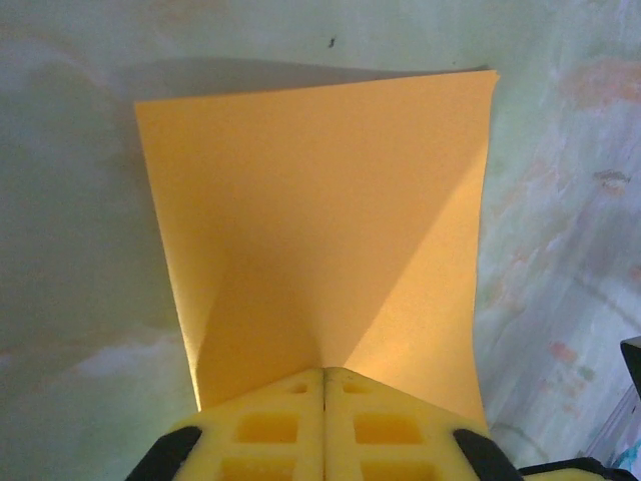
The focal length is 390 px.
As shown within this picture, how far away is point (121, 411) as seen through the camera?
6.4cm

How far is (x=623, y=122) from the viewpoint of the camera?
0.664 feet

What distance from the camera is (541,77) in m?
0.13

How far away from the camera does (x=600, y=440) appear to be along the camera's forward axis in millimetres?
425

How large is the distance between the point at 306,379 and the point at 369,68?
0.07 m

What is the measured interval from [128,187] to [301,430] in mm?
46

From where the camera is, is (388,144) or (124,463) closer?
(124,463)

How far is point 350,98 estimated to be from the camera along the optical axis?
0.258 feet

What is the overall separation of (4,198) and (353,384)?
67 mm

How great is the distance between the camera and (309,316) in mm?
87

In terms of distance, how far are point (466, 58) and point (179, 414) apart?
0.346 feet

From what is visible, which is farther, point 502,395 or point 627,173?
point 627,173

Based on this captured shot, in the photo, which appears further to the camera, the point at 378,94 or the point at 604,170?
the point at 604,170

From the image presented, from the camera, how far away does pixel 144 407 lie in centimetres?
6.6

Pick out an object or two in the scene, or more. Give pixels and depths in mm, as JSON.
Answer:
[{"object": "table", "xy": [561, 200], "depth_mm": 171}]

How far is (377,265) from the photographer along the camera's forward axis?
9.8cm

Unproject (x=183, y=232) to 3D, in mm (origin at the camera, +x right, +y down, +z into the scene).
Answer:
(-22, -1, 63)

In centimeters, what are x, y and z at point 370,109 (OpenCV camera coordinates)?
(1.0, -2.7, 8.3)
